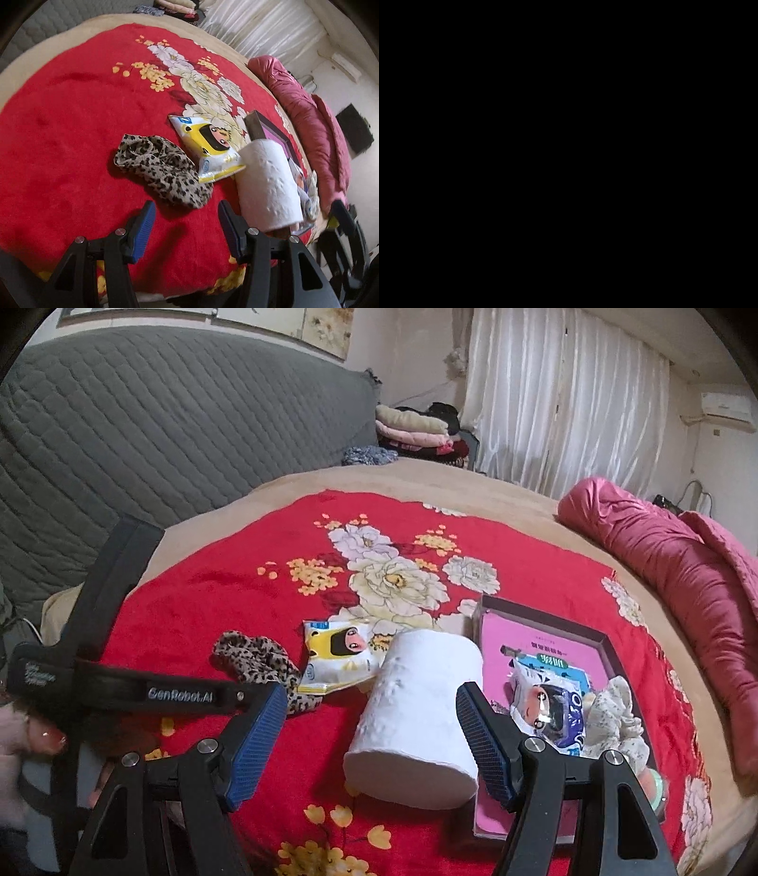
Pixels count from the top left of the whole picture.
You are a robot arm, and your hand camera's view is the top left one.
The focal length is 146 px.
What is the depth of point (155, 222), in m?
0.132
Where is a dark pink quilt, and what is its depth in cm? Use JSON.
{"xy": [308, 122], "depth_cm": 66.4}
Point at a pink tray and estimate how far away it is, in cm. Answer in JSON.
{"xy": [272, 132], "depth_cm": 38.3}
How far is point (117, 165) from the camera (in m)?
0.118
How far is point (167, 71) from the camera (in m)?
0.269
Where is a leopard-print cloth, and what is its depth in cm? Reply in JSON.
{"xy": [161, 170], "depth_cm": 13.5}
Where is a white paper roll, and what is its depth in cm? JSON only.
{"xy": [268, 182], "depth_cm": 16.0}
